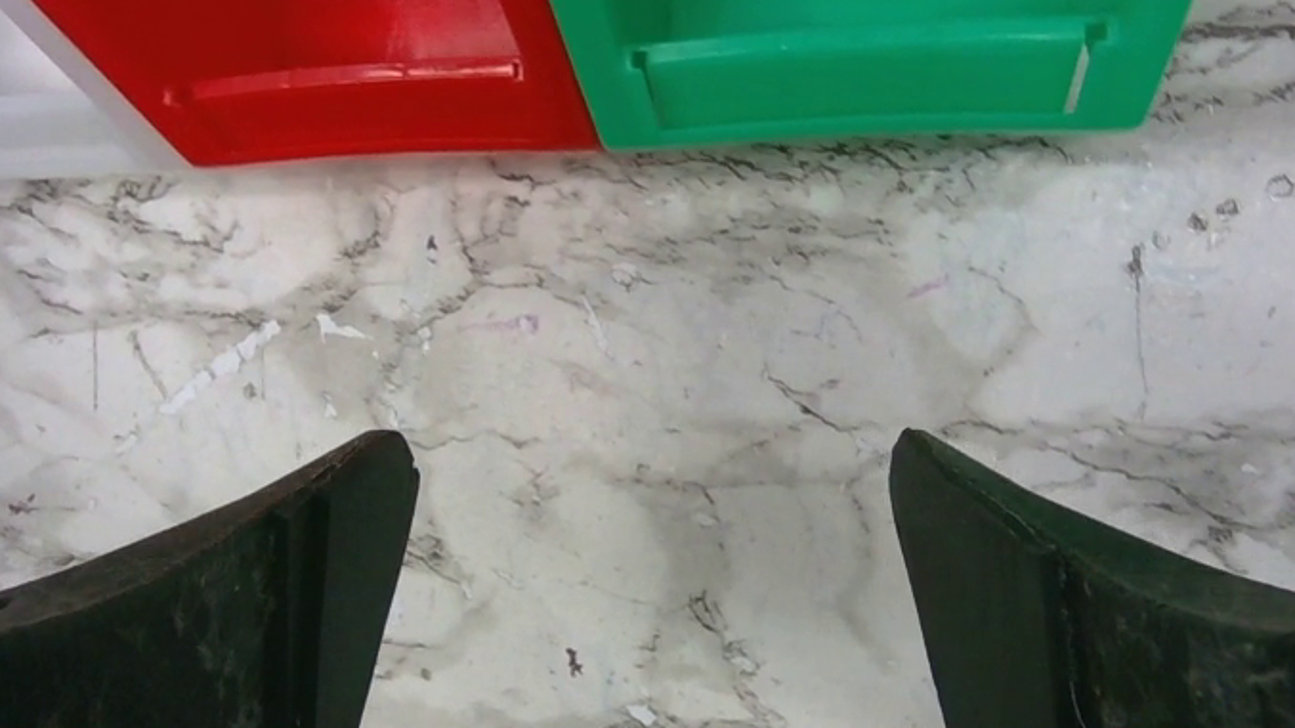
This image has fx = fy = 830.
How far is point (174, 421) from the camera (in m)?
0.283
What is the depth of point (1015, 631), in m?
0.094
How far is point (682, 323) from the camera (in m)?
0.235
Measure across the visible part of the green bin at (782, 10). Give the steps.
Actual span ≈ 11.9 cm
Opposite edges: (556, 15), (1183, 15)
Span in pixels = 1183 − 556 = 627 px
